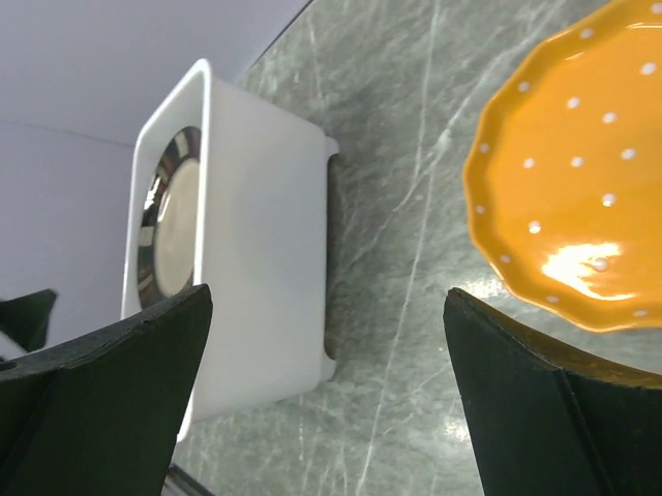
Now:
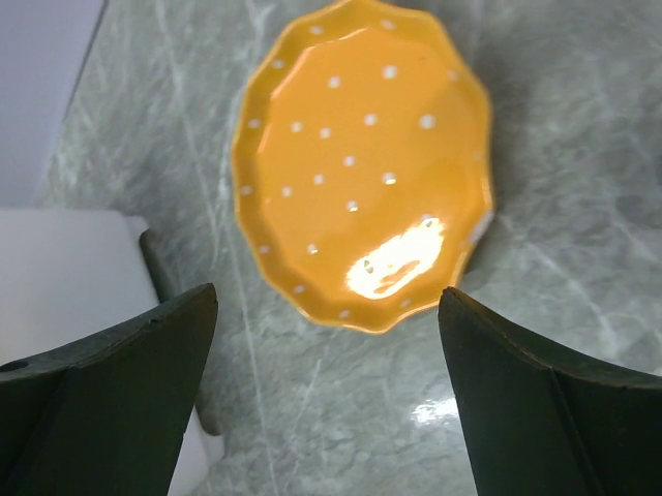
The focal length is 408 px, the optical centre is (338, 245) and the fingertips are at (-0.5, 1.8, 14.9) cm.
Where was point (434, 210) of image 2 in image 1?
out of view
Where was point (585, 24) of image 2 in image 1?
out of view
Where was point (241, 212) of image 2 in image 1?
[469, 167]
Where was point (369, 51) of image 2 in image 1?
out of view
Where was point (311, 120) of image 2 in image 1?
[598, 101]
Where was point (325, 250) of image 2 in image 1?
[549, 231]
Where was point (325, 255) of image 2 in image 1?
[547, 236]
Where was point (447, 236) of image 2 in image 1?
out of view
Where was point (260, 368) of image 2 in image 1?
[409, 317]
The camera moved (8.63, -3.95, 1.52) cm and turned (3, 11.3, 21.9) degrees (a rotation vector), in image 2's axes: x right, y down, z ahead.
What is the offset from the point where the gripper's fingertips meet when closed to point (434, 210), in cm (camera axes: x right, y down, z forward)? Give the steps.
In image 1: out of view, so can't triangulate
Depth by eye ~ 22.4 cm
Right of the camera = (x - centre x) * depth / focal length = (434 - 338) * 22.4 / 408 = 5.3 cm
Down from the camera = (y - centre y) * depth / focal length = (210 - 245) * 22.4 / 408 = -1.9 cm
Offset = (right, down, depth) - fingertips = (5.3, -1.9, 22.4) - (-0.5, 1.8, 14.9) = (5.8, -3.7, 7.5) cm
Between the fingers? no
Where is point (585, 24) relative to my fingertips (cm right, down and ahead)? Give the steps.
In image 1: out of view, so can't triangulate
Depth by eye ~ 17.7 cm
Right of the camera ~ 10.9 cm
Down from the camera ~ -9.8 cm
Offset = (right, down, depth) - fingertips = (10.9, -9.8, 17.7) - (-0.5, 1.8, 14.9) = (11.4, -11.6, 2.8) cm
Between the fingers? no
